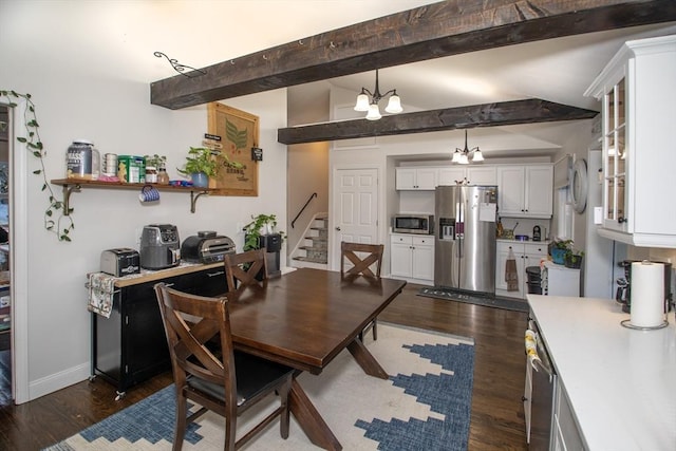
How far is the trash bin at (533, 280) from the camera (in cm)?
392.6
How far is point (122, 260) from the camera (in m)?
2.559
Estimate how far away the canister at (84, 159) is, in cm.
243.0
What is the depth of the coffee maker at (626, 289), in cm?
184.9
